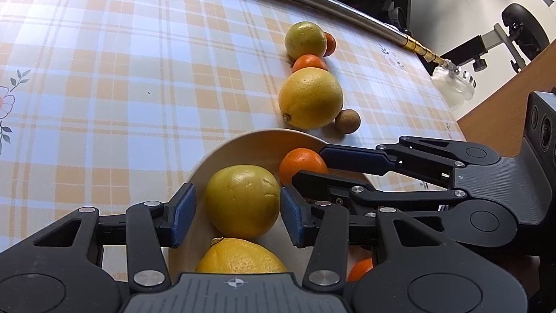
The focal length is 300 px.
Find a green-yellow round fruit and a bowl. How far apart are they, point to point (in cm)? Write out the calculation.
Green-yellow round fruit: pixel (311, 96), depth ≈ 24.0 cm
Bowl: pixel (262, 148), depth ≈ 22.0 cm
Offset in the image plane ≈ 5.9 cm
Depth offset = 24.0 − 22.0 = 2.0 cm
Total distance = √(offset in the image plane² + depth offset²) = √(5.9² + 2.0²) = 6.2 cm
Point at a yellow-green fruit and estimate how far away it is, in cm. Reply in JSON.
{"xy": [241, 195], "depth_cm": 15.9}
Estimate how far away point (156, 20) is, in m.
0.28
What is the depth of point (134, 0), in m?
0.28
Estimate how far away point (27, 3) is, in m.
0.22
